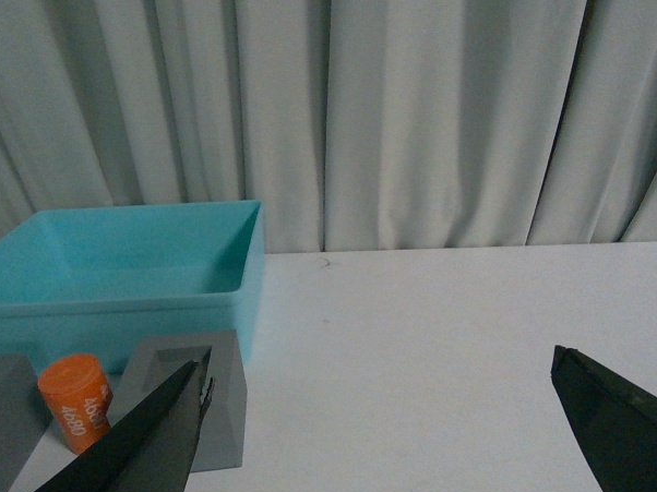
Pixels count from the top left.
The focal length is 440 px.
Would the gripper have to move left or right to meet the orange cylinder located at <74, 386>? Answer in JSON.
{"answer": "left"}
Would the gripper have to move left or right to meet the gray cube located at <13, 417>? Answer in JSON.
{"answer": "left"}
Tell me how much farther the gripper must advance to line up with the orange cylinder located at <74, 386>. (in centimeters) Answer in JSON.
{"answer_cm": 17.6}
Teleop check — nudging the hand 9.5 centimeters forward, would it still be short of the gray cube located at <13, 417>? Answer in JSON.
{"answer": true}
